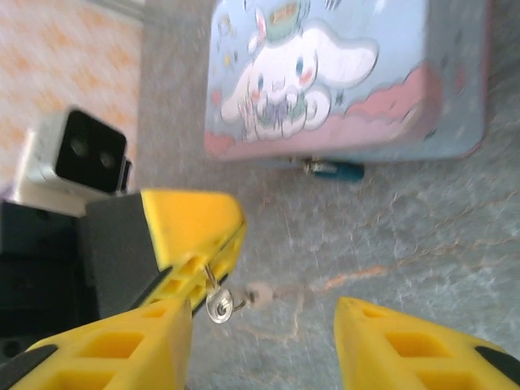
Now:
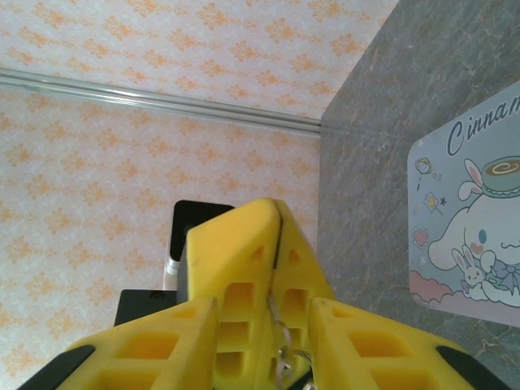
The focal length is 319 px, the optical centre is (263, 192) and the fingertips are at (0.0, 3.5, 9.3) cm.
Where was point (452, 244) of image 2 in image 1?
[239, 97]
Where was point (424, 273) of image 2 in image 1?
[216, 131]
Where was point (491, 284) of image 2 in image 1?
[262, 126]
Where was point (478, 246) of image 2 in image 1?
[257, 94]
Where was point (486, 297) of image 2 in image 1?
[257, 139]
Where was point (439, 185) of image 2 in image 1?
[234, 43]
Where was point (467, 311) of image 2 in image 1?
[243, 155]
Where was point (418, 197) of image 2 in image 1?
[218, 58]
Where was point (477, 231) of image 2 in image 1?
[257, 80]
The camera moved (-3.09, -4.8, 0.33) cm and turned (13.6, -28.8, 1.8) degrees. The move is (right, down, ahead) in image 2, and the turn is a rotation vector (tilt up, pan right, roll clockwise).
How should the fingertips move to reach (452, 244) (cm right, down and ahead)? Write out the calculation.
In image 1: (239, 97)
Lens distortion: small
Corrected for the turn = (239, 97) rotated by (-13.6, 28.8, -1.8) degrees = (404, 170)
Parallax in y = 170 - 244 = -74 px
Pixels from centre = 170 - 192 = -22 px
Depth = (focal length × move down - pixels from centre × move ahead) / parallax = (319 × (-4.8) - (-22) × 0.33) / (-74) = (-1531.2 - (-7.26)) / (-74) = -1523.94 / (-74) = 20.6 cm
Right of the camera ≈ 12.4 cm
Down from the camera ≈ 3.4 cm
Offset = (right, down, depth) - fingertips = (12.4, 3.4, 20.6) - (0.0, 3.5, 9.3) = (12.4, -0.1, 11.3) cm
Between the fingers? no
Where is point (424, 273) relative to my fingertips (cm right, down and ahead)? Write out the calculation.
In image 1: (216, 131)
Lens distortion: small
Corrected for the turn = (216, 131) rotated by (-13.6, 28.8, -1.8) degrees = (381, 207)
Parallax in y = 207 - 273 = -66 px
Pixels from centre = 207 - 192 = 15 px
Depth = (focal length × move down - pixels from centre × move ahead) / parallax = (319 × (-4.8) - 15 × 0.33) / (-66) = (-1531.2 - 4.95) / (-66) = -1536.15 / (-66) = 23.3 cm
Right of the camera ≈ 12.0 cm
Down from the camera ≈ 6.0 cm
Offset = (right, down, depth) - fingertips = (12.0, 6.0, 23.3) - (0.0, 3.5, 9.3) = (12.0, 2.5, 14.0) cm
Between the fingers? no
